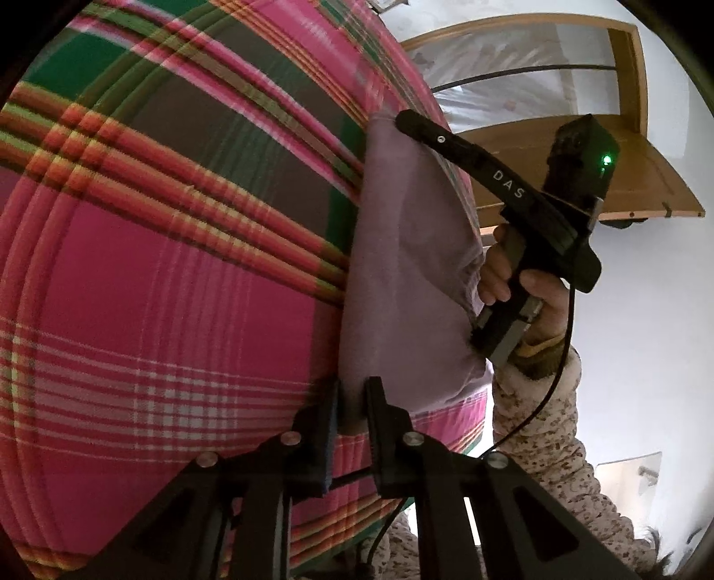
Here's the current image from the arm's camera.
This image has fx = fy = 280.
1. What's the z-distance of the lilac garment located at (x=402, y=277) from the camera?
(A) 33 centimetres
(B) 9 centimetres
(C) 17 centimetres
(C)
2. What's the z-distance of the plaid bedspread located at (x=179, y=290) from the camera?
(A) 4 centimetres
(B) 7 centimetres
(C) 13 centimetres
(B)
3. What's the z-distance of the surface at (x=467, y=463) from the camera?
(A) 7 centimetres
(B) 12 centimetres
(A)
4. What's the z-distance of the surface at (x=262, y=212) from the camera?
(A) 10 centimetres
(B) 65 centimetres
(C) 19 centimetres
(D) 35 centimetres
(A)
5. What's the z-distance of the surface at (x=147, y=384) from the camera?
(A) 10 centimetres
(B) 4 centimetres
(C) 2 centimetres
(D) 6 centimetres
(D)
6. What's the z-distance of the surface at (x=307, y=114) from the camera?
(A) 22 centimetres
(B) 13 centimetres
(B)
7. How far is the plaid bedspread located at (x=179, y=290) away from the lilac garment located at (x=402, y=277)?
(A) 4 centimetres
(B) 13 centimetres
(C) 7 centimetres
(D) 25 centimetres
(B)
8. Estimate the camera's range to the surface at (x=314, y=230).
(A) 6 centimetres
(B) 58 centimetres
(C) 27 centimetres
(D) 13 centimetres
(D)
